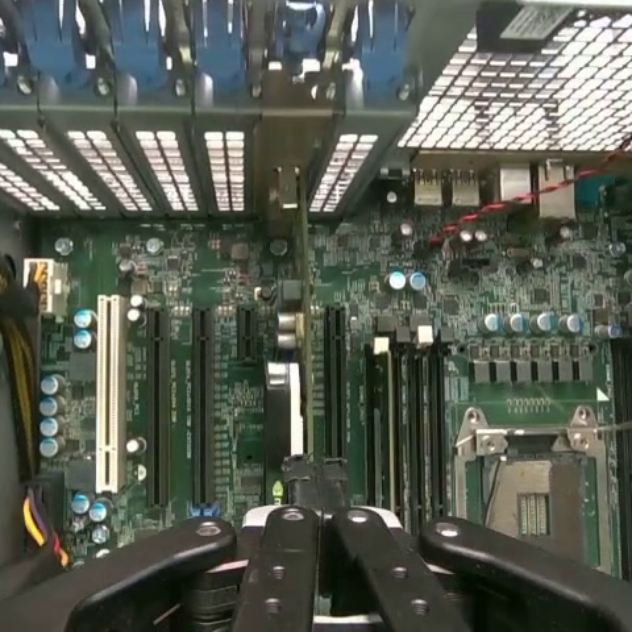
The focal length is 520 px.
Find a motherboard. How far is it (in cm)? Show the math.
Location: (458, 389)
Endpoints: (41, 366), (612, 374)
Apparent span = √((612 − 41)² + (374 − 366)²) = 571 px
True span ≈ 27.5 cm
Depth = focal length × true span / apparent span = 520 × 27.5 / 571 = 25.0 cm
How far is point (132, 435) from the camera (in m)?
0.235
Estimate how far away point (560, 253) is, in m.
0.257
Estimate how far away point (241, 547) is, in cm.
10.2
